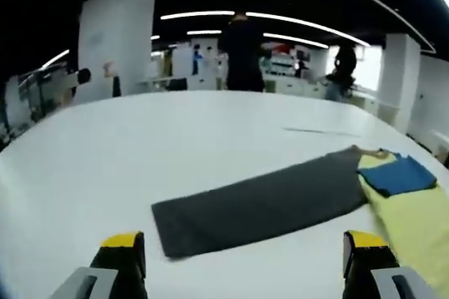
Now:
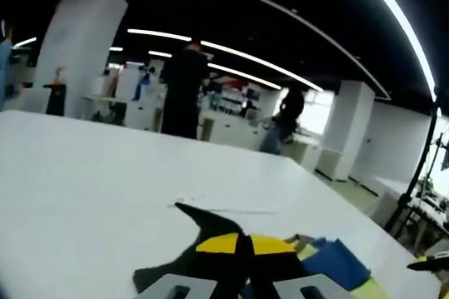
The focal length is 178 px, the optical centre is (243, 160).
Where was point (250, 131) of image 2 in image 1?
[311, 88]
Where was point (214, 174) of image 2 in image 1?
[304, 113]
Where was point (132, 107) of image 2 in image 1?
[193, 81]
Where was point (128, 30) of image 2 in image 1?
[161, 17]
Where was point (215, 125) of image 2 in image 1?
[277, 85]
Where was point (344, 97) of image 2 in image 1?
[391, 50]
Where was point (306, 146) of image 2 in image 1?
[364, 100]
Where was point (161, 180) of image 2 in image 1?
[266, 117]
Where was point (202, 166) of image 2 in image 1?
[291, 109]
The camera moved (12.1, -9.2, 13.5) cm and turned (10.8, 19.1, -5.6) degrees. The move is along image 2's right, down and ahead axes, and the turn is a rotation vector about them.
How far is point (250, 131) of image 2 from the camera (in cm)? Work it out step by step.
In image 1: (311, 88)
Lens distortion: too large to triangulate
Estimated depth ≈ 251.0 cm
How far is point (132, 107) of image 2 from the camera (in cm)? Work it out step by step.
In image 1: (193, 81)
Lens distortion: too large to triangulate
Estimated depth ≈ 181.1 cm
